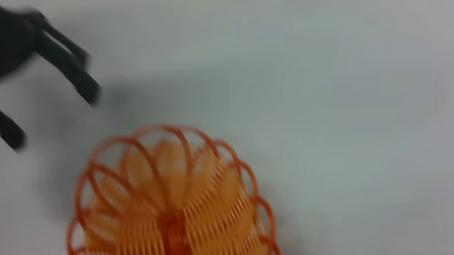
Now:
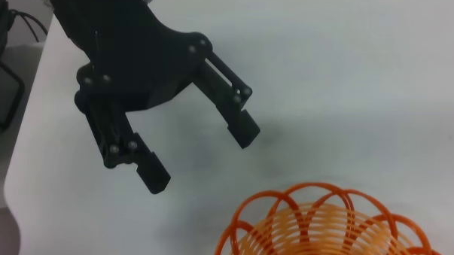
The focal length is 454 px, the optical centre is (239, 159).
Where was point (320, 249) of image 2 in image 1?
[169, 179]
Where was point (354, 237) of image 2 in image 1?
[192, 165]
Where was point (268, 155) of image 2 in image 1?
[128, 115]
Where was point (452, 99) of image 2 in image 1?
[273, 51]
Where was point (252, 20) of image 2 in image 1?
[107, 1]
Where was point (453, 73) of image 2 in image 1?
[274, 30]
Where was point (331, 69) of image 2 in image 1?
[178, 37]
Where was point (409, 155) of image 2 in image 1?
[240, 99]
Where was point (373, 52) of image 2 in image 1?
[212, 19]
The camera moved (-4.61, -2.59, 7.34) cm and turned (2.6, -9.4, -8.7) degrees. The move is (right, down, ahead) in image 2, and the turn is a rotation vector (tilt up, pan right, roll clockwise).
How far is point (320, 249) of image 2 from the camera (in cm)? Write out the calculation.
Match in image 1: (169, 179)
Lens distortion: small
Without the rotation = (169, 179) rotated by (-2.6, 9.4, 8.7) degrees = (240, 194)
Parallax in x = 240 − 320 = -80 px
Pixels from centre = 240 − 239 = 1 px
Depth = (focal length × move right − pixels from centre × move ahead) ÷ parallax = (454 × (-4.61) − 1 × 7.34) ÷ (-80) = (-2092.94 − 7.34) ÷ (-80) = -2100.28 ÷ (-80) = 26.3 cm
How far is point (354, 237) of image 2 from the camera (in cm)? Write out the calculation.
Match in image 1: (192, 165)
Lens distortion: small
Without the rotation = (192, 165) rotated by (-2.6, 9.4, 8.7) degrees = (264, 184)
Parallax in x = 264 − 354 = -90 px
Pixels from centre = 264 − 239 = 25 px
Depth = (focal length × move right − pixels from centre × move ahead) ÷ parallax = (454 × (-4.61) − 25 × 7.34) ÷ (-90) = (-2092.94 − 183.5) ÷ (-90) = -2276.44 ÷ (-90) = 25.3 cm
